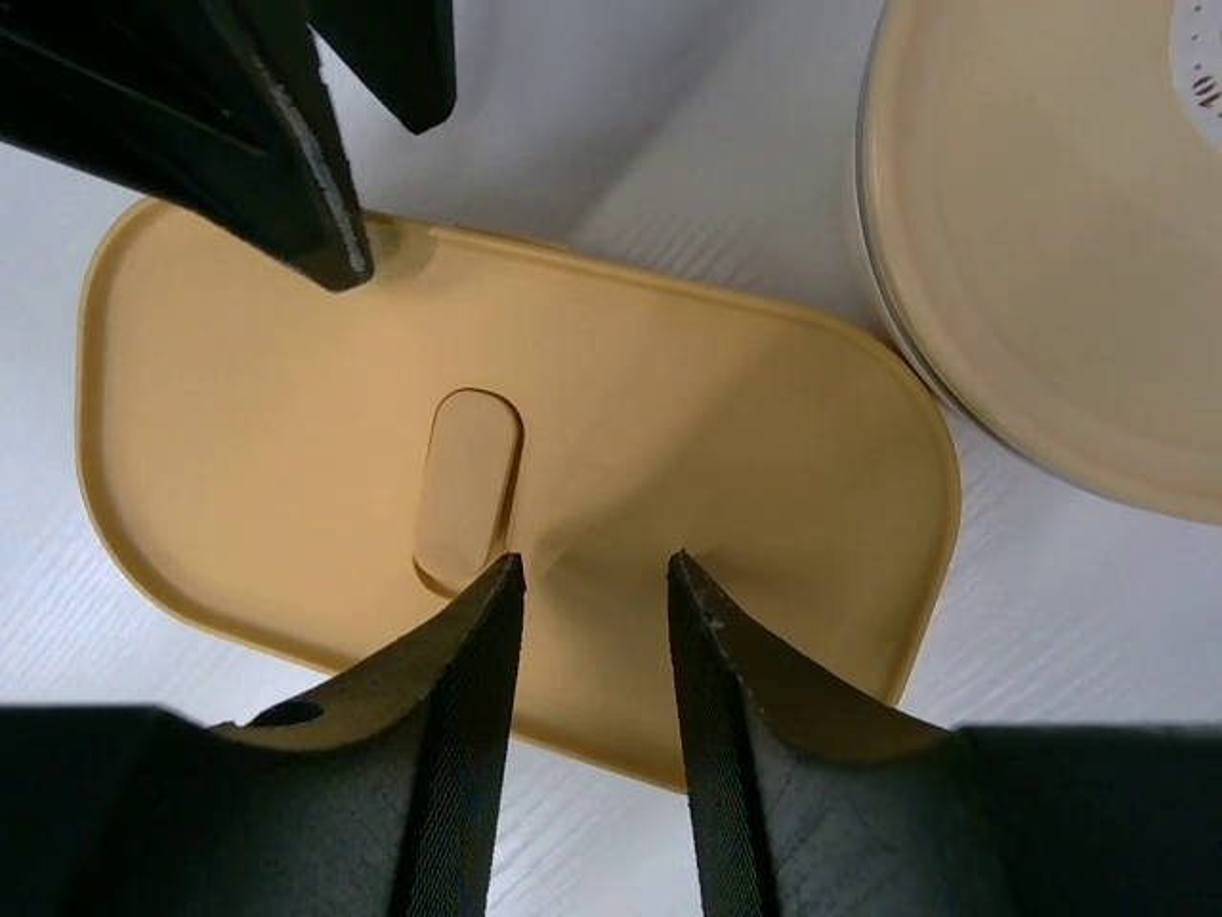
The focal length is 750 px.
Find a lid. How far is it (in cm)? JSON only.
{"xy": [312, 459], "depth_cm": 16.3}
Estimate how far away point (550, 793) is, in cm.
21.7
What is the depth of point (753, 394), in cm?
14.0
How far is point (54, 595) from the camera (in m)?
0.247
